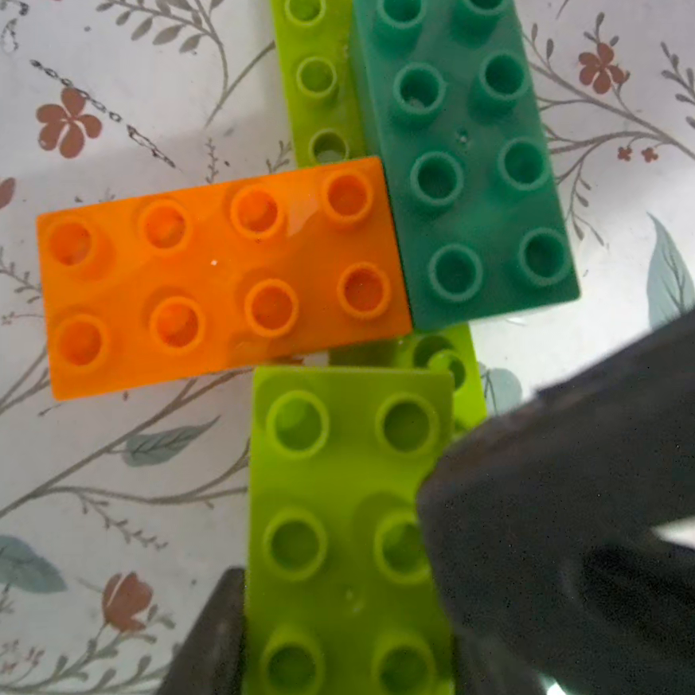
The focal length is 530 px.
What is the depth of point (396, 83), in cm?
9.7
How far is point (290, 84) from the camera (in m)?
0.129
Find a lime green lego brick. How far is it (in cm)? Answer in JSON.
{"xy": [346, 656], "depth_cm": 7.4}
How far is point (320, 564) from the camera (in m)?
0.074
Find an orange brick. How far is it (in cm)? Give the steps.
Position in the image: (235, 274)
Edge pixels: (46, 308), (395, 246)
Size in the image = √((395 − 46)² + (308 − 246)²) = 354 px
Actual size ≈ 6.4 cm
Depth = focal length × actual size ÷ size in the image = 530 × 6.4 ÷ 354 = 9.6 cm
